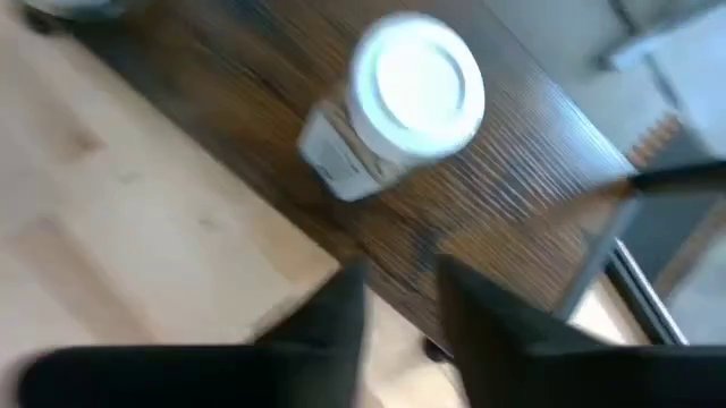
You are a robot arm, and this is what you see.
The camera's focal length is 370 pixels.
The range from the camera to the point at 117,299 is 27.9 cm.
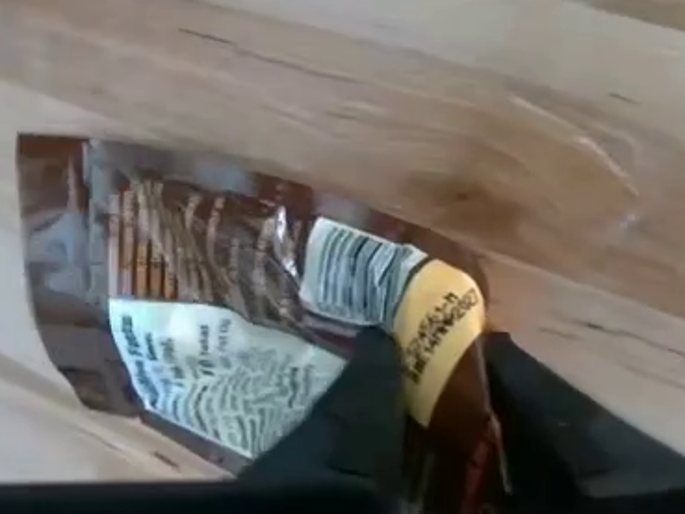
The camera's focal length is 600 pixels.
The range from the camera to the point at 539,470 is 6.7 cm.
